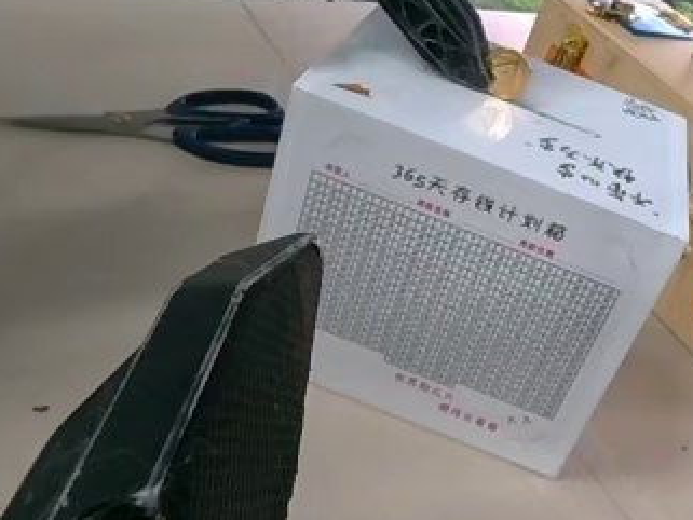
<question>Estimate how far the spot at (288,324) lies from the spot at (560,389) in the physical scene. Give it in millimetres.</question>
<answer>292 millimetres.</answer>
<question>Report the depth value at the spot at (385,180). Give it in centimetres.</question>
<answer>34.1 centimetres.</answer>
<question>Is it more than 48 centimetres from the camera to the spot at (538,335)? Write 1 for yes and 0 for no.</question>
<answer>0</answer>
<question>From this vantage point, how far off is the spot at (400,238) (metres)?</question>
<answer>0.352 metres.</answer>
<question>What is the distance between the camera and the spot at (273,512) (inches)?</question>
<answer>3.4 inches.</answer>
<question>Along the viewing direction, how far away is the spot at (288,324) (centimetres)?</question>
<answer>9.3 centimetres.</answer>
